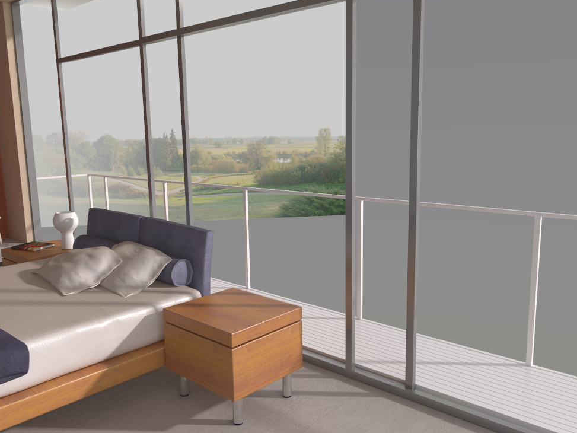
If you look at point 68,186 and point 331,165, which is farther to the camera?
point 331,165

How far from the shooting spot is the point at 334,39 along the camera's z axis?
23.4 metres

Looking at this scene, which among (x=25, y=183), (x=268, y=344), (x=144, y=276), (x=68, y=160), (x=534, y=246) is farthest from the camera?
(x=25, y=183)

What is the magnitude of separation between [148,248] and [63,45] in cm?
2123

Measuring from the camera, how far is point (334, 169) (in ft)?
79.7

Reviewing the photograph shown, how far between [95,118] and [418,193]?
2188cm

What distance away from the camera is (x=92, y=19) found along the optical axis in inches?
862

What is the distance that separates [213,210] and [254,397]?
2089cm

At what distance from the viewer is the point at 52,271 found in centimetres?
372

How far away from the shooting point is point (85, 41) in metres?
22.0

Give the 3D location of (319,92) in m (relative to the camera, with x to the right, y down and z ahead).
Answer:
(1.41, -5.58, 23.64)

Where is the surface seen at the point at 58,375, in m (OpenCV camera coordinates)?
(-1.24, 0.86, 2.84)

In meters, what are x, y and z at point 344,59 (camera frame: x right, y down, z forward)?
(2.49, -7.02, 23.57)

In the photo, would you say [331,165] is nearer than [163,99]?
No

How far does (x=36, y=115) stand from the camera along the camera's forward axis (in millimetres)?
22172

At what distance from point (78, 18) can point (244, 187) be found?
20.3m

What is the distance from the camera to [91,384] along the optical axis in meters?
2.90

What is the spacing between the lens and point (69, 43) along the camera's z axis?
71.9 feet

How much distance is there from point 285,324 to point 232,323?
0.34 meters

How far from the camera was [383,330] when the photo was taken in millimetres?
4055

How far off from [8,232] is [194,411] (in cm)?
512

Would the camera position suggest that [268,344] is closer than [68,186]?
Yes

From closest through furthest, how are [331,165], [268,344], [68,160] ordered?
[268,344], [68,160], [331,165]
